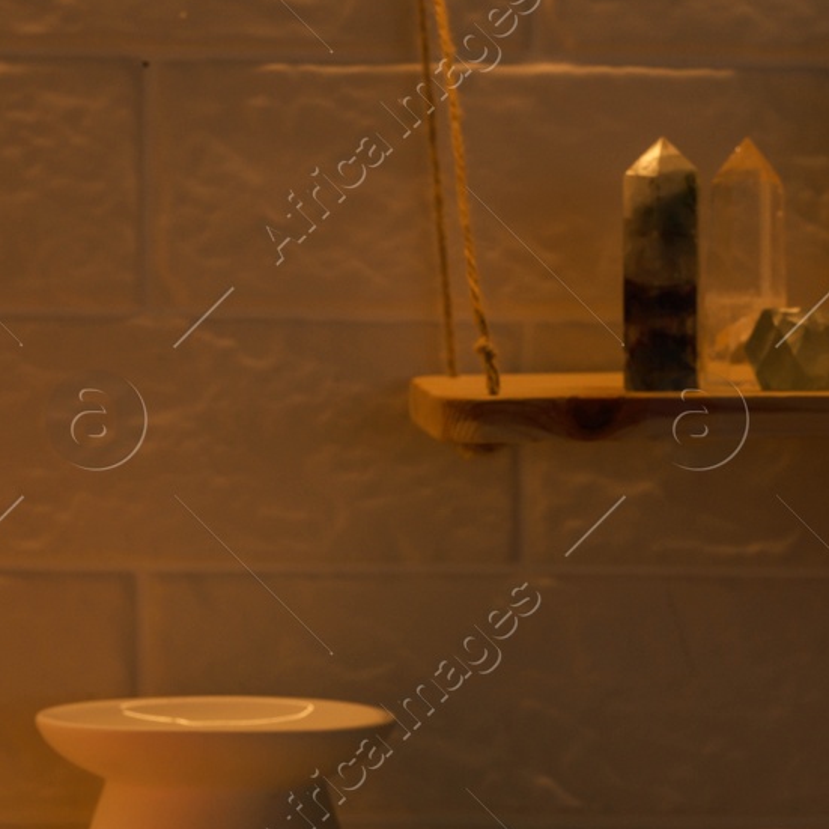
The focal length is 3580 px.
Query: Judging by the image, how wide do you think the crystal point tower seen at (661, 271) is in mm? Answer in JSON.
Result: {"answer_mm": 21}
